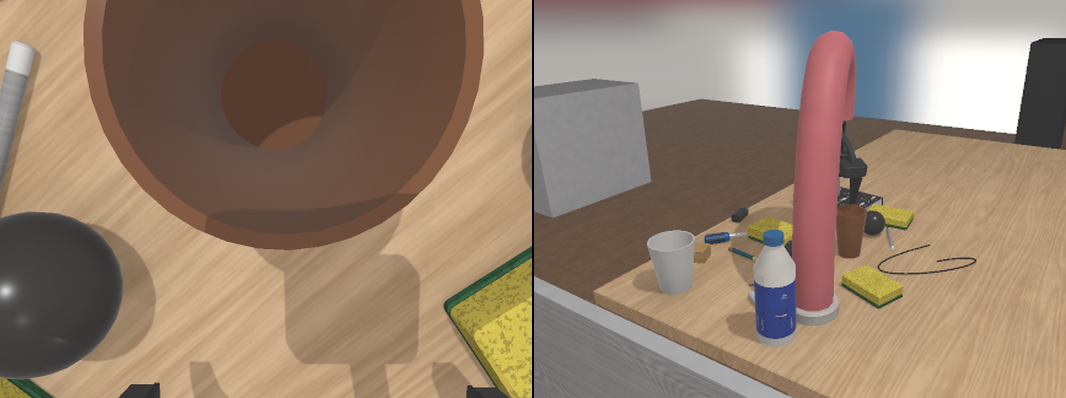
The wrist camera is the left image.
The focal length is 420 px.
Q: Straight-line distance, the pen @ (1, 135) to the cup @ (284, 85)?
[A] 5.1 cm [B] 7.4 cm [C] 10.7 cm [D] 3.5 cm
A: [C]
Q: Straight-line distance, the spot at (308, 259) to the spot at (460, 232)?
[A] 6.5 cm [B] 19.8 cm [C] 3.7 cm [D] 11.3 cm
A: [A]
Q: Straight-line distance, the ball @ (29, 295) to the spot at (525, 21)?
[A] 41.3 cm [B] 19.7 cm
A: [B]
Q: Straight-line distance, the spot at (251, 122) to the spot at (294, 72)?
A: 2.5 cm
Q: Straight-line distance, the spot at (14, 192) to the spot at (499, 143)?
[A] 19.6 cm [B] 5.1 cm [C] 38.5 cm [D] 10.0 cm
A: [A]
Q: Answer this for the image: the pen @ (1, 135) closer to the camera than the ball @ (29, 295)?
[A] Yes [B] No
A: [B]
